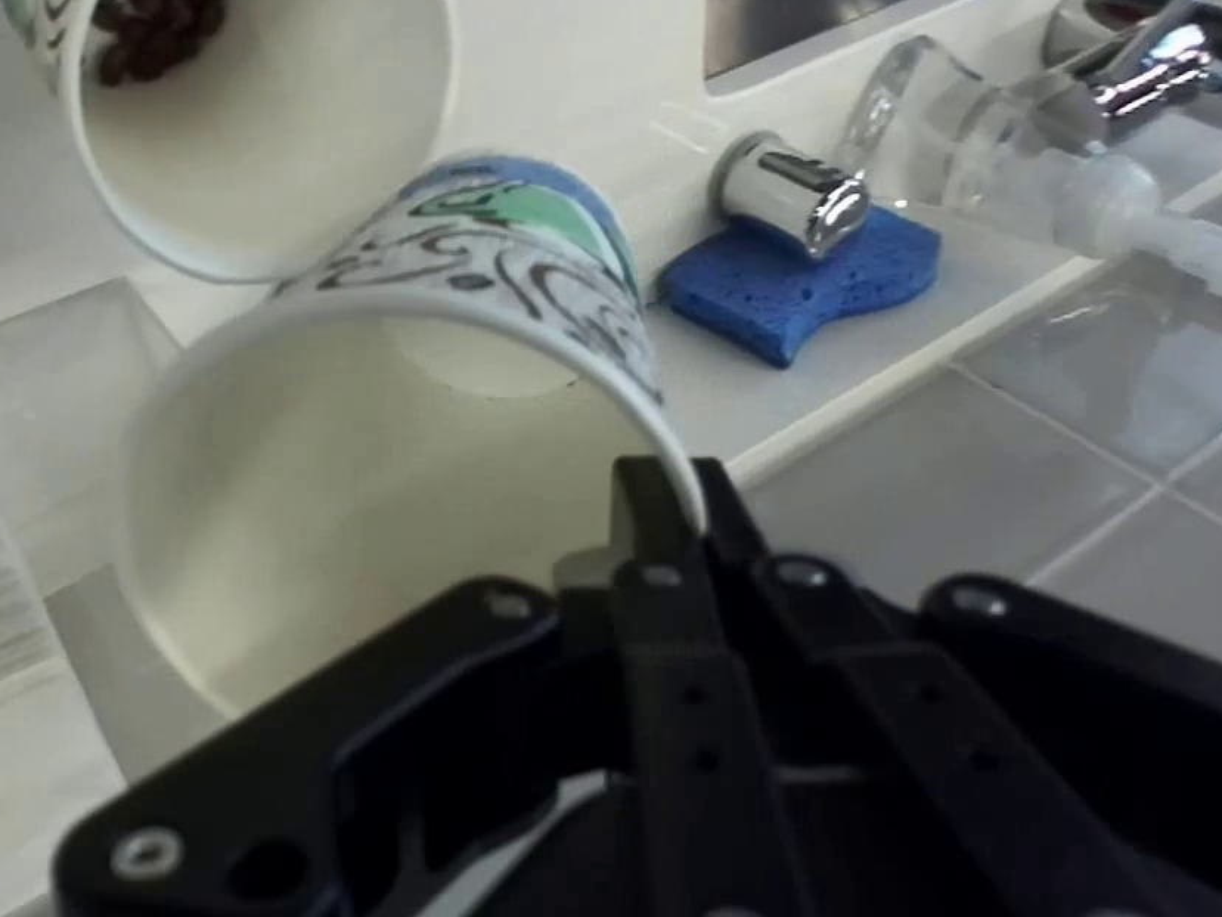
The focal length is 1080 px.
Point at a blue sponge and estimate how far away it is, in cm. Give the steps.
Location: (744, 287)
Edges: (701, 324), (902, 217)
Size in pixels = √((902 − 701)² + (324 − 217)²) = 228 px
Actual size ≈ 10.8 cm
Depth = focal length × actual size / size in pixels = 1080 × 10.8 / 228 = 51.2 cm
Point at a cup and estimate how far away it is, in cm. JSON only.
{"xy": [239, 151], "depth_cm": 28.4}
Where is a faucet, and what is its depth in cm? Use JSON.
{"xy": [1151, 50], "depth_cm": 50.7}
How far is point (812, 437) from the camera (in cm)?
45.0
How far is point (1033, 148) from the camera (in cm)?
48.5
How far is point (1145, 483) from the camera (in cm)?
42.2
